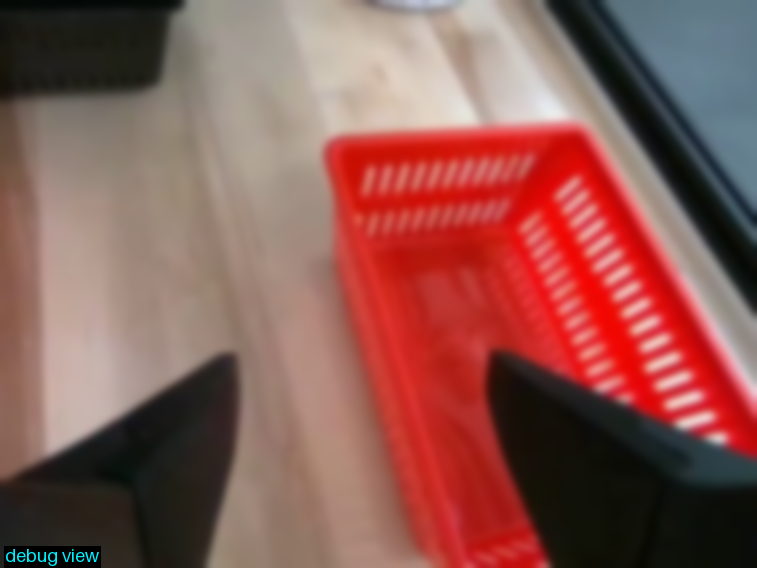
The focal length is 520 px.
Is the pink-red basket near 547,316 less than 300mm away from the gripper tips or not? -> Yes.
